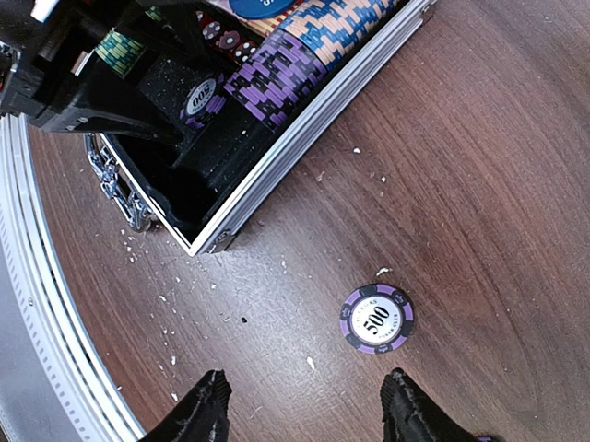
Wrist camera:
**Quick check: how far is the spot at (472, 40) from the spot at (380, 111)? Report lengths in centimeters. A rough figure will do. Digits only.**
8

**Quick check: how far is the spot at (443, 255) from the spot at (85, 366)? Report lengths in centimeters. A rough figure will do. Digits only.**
32

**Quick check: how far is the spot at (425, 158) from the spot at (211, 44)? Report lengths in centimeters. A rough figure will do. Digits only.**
15

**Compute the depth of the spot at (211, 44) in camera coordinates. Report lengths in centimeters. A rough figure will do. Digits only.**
18

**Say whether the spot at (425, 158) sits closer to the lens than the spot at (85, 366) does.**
Yes.

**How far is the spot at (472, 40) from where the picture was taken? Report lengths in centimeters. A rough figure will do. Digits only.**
15

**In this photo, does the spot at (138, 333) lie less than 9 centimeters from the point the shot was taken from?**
No.

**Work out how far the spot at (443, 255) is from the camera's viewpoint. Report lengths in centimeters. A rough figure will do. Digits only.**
15

